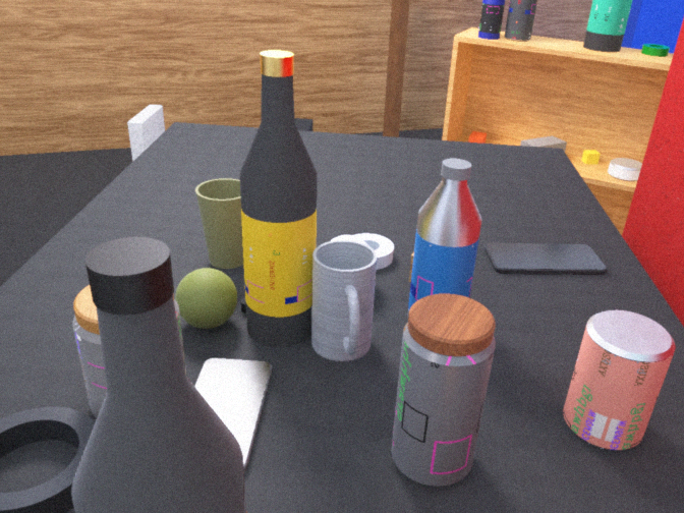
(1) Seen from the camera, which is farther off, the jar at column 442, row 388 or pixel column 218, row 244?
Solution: Probably pixel column 218, row 244.
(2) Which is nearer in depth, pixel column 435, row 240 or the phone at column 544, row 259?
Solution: pixel column 435, row 240
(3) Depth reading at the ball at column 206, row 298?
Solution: Approximately 66.7 cm.
